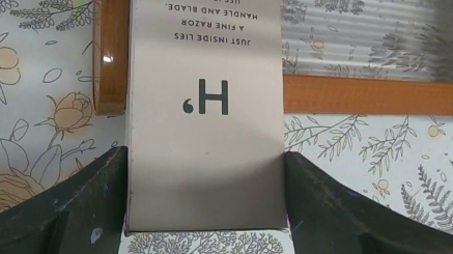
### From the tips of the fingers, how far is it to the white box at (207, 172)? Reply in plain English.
The white box at (207, 172) lies roughly 1.6cm from the fingertips.

